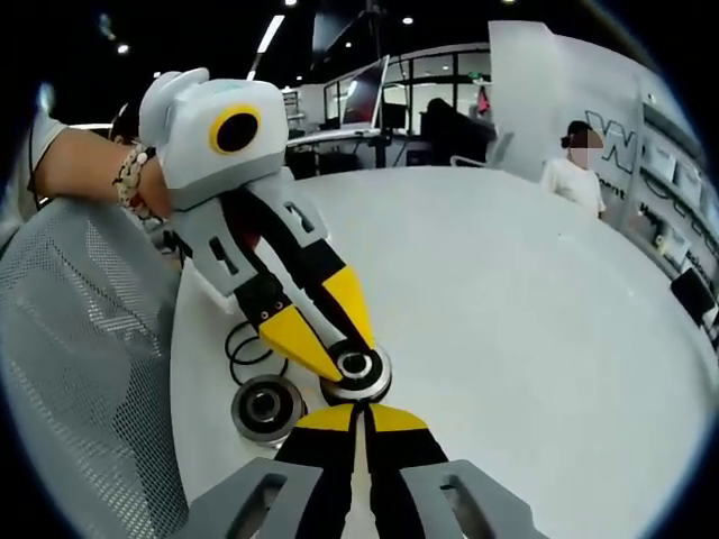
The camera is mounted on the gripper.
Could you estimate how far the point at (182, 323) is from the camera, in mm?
169 millimetres
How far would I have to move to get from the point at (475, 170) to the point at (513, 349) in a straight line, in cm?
82.8 centimetres
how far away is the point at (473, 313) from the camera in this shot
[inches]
7.3 inches
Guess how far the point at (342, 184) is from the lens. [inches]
18.7 inches
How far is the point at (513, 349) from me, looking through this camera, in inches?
6.1 inches
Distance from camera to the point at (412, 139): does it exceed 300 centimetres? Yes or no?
no
